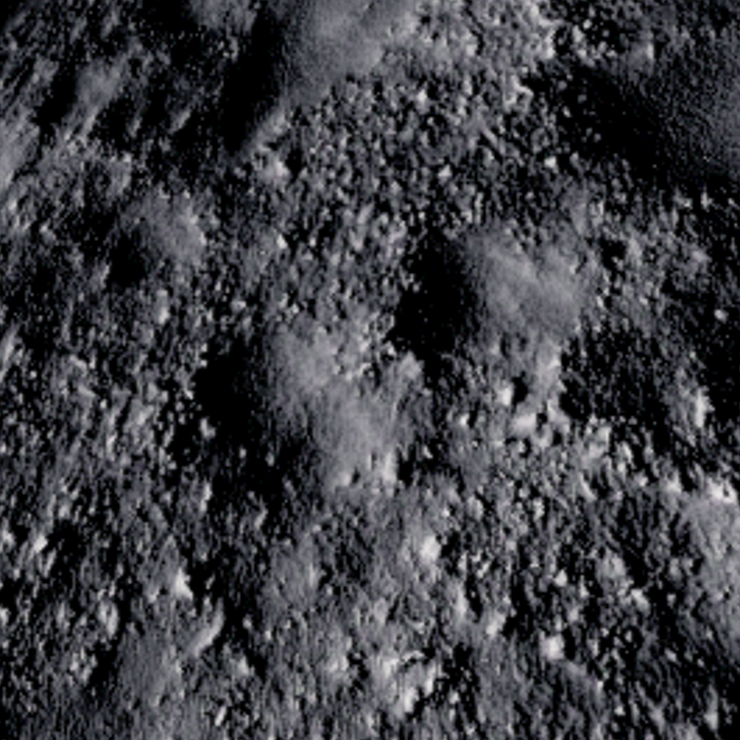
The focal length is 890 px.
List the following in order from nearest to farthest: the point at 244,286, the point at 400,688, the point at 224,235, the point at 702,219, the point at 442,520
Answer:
1. the point at 400,688
2. the point at 442,520
3. the point at 702,219
4. the point at 244,286
5. the point at 224,235

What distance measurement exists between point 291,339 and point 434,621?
1503 millimetres

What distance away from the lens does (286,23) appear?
5653 mm

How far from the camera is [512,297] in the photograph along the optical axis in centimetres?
375

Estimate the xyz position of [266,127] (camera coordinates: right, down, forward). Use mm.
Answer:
(-623, -1461, 5143)

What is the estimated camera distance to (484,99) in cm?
445

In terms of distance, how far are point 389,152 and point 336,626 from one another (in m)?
2.41

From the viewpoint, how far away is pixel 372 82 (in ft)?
16.2

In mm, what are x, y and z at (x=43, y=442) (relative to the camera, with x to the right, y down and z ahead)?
(-1672, 351, 4462)

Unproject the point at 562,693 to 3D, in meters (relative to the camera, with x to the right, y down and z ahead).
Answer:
(0.56, 0.94, 2.86)

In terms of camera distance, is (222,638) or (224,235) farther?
(224,235)

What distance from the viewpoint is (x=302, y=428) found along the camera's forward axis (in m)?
3.83

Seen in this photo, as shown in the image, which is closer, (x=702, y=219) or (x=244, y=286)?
(x=702, y=219)

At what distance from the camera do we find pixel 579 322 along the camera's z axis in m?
3.55

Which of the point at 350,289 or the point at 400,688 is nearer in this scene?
the point at 400,688

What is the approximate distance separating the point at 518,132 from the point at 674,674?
2484mm

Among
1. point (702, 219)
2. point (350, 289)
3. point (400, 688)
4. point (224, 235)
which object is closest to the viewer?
point (400, 688)

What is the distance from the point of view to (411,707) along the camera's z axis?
119 inches

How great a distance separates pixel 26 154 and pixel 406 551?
453cm

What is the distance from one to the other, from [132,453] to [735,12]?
341 centimetres

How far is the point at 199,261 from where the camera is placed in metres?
4.72

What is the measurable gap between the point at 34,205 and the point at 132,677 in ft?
11.5

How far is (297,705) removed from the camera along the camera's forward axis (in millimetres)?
3196
